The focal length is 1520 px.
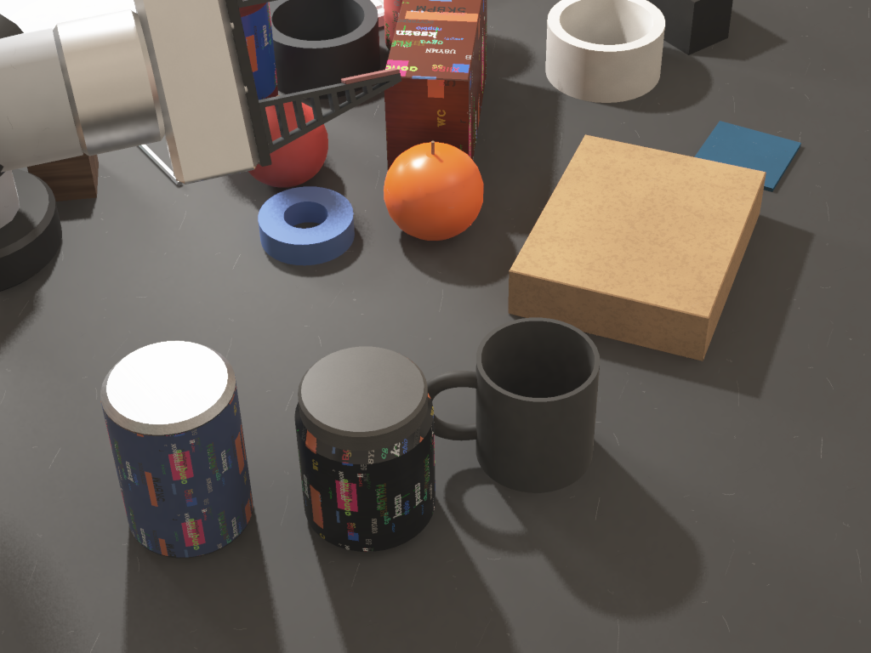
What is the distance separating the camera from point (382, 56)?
1.286 metres

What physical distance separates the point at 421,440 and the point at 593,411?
118 millimetres

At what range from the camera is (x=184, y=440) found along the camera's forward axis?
0.814 metres

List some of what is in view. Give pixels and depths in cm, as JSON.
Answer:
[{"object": "box", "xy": [638, 246], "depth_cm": 102.8}]

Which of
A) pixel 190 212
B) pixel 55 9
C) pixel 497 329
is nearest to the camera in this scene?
pixel 497 329

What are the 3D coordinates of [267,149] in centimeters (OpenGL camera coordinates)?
(-9.1, 9.6, -82.1)

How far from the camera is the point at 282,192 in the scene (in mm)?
1112

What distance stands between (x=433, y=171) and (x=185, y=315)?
198 mm

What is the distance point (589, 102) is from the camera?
122.9 centimetres

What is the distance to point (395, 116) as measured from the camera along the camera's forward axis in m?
1.107

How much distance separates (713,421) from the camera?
95.8 centimetres

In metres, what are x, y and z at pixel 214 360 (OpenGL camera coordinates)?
(-0.123, -0.019, -0.845)

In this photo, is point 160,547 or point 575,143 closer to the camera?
point 160,547

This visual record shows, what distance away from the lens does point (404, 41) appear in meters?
1.120

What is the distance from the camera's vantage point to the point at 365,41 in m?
1.225

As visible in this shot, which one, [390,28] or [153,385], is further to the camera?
[390,28]

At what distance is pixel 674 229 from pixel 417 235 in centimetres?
18.0

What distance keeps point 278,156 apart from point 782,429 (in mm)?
413
